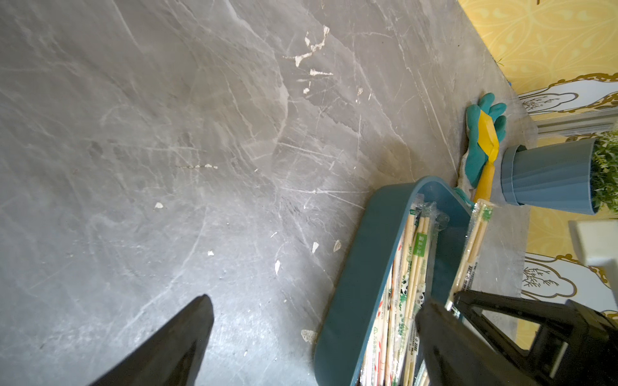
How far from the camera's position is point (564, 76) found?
498 mm

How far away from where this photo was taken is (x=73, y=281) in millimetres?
129

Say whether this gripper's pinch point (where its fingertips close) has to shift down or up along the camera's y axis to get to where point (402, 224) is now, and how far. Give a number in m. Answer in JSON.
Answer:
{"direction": "up", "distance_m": 0.020}

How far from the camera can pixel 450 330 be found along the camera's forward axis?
0.247ft

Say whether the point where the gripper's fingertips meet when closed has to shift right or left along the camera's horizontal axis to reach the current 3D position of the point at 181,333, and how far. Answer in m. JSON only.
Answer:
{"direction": "left", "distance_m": 0.046}

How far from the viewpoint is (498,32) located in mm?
434

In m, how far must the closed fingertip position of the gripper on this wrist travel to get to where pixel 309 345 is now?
0.16

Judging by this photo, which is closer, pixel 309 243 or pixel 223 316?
pixel 223 316

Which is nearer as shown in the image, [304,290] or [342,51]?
[304,290]

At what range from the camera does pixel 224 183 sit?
174mm

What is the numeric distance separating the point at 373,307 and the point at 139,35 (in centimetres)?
25.4

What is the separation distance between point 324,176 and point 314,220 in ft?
0.15

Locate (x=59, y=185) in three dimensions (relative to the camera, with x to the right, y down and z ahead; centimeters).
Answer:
(-14.6, -0.2, 12.5)

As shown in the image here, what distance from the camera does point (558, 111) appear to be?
1.966 feet

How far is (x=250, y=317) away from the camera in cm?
18.7

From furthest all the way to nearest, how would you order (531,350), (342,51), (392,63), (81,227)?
(392,63)
(342,51)
(531,350)
(81,227)

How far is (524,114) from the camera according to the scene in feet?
1.89

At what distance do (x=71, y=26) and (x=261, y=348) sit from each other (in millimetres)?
252

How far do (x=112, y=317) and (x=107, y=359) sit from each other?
2.5 cm

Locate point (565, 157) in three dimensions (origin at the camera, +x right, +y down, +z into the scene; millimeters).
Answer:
(478, -54, 403)

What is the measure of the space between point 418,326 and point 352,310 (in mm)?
107

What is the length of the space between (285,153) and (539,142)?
33.55 inches

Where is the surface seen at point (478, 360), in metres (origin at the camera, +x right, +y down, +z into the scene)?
(0.049, 0.047, 0.063)

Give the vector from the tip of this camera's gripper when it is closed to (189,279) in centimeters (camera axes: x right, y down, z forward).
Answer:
(-9.0, 1.3, 6.6)

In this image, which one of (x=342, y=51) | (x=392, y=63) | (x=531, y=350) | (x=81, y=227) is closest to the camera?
(x=81, y=227)

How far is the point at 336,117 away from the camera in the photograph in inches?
9.13
